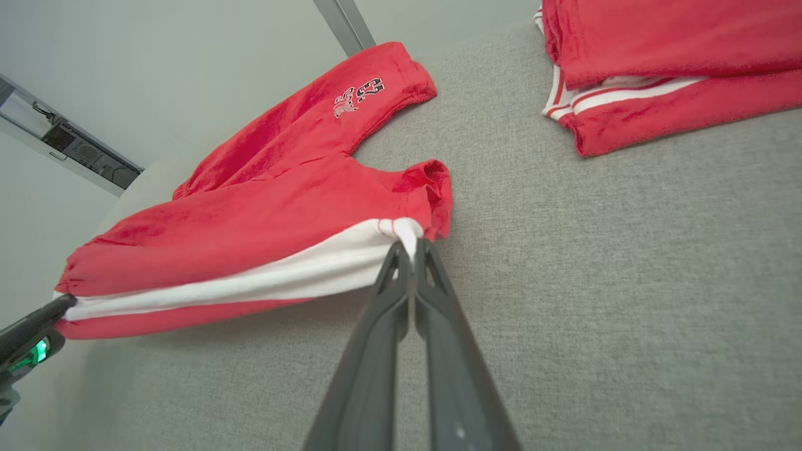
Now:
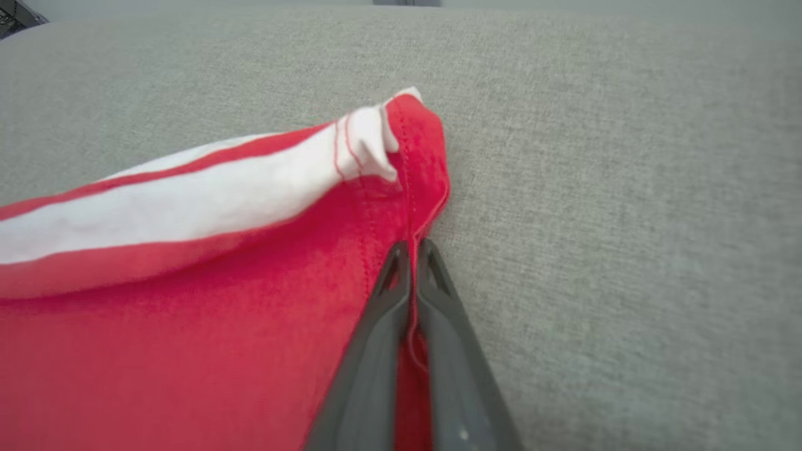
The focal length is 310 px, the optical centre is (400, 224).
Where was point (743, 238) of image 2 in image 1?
[471, 68]
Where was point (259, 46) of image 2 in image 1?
hidden
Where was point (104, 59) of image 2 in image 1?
[229, 134]
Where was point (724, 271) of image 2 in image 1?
[464, 77]
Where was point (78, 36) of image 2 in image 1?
[206, 135]
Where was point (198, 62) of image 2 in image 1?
hidden
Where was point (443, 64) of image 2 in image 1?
hidden
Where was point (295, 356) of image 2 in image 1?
[337, 147]
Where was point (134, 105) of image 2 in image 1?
hidden
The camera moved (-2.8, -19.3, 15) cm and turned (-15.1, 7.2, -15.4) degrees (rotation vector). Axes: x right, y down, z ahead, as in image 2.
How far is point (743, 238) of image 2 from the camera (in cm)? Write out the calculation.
Same point in image 1: (471, 68)
Lens distortion: too large to triangulate
Depth ≈ 8.8 cm
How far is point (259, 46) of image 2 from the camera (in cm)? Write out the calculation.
Same point in image 1: hidden, so can't triangulate
Depth ≈ 18.4 cm
